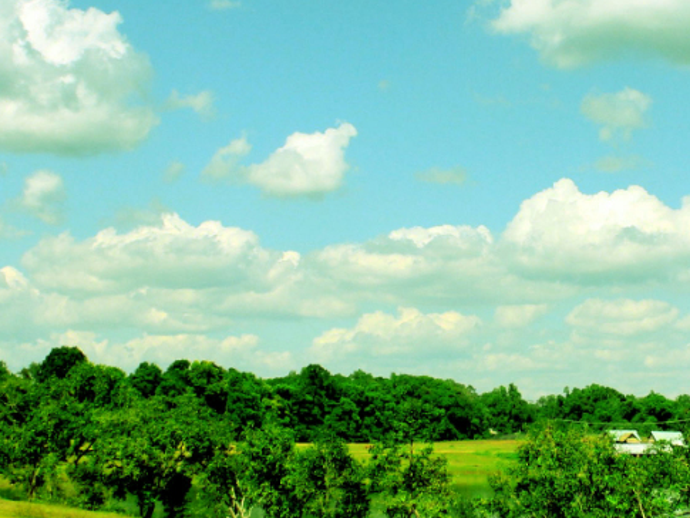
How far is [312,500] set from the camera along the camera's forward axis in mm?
55512

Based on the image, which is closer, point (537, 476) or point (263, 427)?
point (537, 476)

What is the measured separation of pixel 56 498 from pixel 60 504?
4.02m

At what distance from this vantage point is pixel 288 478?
5598 cm

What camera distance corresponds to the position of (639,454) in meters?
49.7

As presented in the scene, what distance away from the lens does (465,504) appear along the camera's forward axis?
52244 mm

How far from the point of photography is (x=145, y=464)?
6032 cm

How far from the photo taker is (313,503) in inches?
2185

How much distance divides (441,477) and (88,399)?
3327 centimetres

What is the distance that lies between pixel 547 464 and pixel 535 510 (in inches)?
93.3

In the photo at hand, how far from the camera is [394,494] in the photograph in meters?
53.9

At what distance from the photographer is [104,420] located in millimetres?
62925

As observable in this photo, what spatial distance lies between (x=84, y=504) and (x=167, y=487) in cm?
468

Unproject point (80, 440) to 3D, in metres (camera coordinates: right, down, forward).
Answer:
(-15.79, 11.17, 65.67)

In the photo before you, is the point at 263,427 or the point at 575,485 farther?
the point at 263,427

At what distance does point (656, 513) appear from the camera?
1795 inches

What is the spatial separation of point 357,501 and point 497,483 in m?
8.14

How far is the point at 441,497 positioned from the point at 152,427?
58.8 ft

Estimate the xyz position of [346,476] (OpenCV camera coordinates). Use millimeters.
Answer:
(171, 11538, 54966)

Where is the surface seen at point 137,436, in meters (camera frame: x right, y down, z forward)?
(-11.57, 10.19, 60.95)
